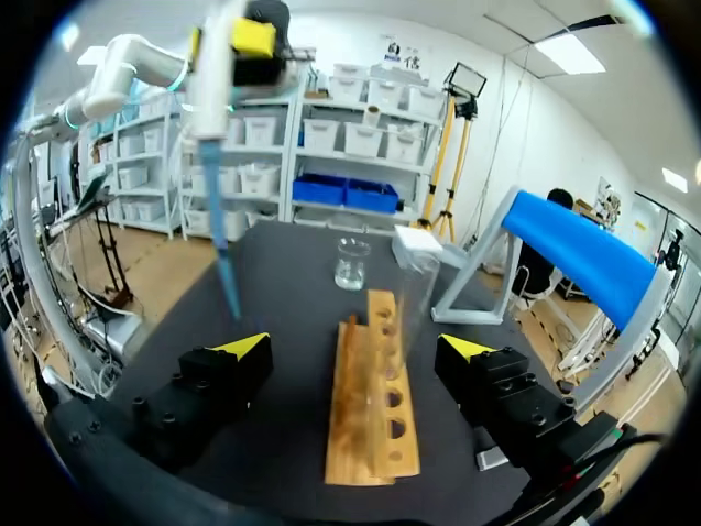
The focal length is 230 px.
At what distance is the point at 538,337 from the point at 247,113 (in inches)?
136.84

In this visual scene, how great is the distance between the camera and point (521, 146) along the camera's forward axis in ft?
6.354

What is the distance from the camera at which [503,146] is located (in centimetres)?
197.0

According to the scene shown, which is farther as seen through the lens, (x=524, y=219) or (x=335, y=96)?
(x=335, y=96)

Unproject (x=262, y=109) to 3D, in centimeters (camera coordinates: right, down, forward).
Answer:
(-89.1, -152.0, 182.8)

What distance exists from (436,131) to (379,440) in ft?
7.138

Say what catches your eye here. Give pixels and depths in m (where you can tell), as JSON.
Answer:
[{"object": "beaker", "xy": [352, 264]}, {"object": "pipette", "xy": [219, 119], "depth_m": 0.107}, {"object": "clear test tube", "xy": [414, 302]}, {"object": "rack", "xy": [370, 406]}]

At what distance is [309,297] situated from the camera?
424 mm

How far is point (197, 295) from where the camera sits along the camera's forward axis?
36.6 cm

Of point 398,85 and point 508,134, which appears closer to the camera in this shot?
point 398,85

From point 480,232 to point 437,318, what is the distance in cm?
252.4

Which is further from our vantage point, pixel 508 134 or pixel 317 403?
pixel 508 134

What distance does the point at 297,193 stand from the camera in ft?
5.727

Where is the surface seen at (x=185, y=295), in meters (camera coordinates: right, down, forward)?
(-0.313, 0.064, 0.357)

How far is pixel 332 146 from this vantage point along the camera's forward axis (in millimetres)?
1672

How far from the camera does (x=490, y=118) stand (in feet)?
5.981

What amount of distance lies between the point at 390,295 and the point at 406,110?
1.809 metres

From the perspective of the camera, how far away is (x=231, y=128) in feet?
5.105
